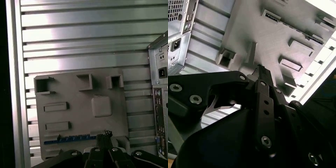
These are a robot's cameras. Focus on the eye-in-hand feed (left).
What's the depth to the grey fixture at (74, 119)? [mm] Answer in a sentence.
The grey fixture at (74, 119) has a depth from the camera of 340 millimeters.
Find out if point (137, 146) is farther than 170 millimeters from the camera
Yes.
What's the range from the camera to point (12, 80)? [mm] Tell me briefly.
From the lens, point (12, 80) is about 359 millimeters away.
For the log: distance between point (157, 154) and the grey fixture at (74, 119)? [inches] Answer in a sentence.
In the real scene, point (157, 154) and the grey fixture at (74, 119) are separated by 8.9 inches, point to point.
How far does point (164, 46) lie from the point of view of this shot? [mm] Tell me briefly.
Along the camera's viewing axis, point (164, 46) is 289 millimeters out.
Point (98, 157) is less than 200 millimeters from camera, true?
Yes.
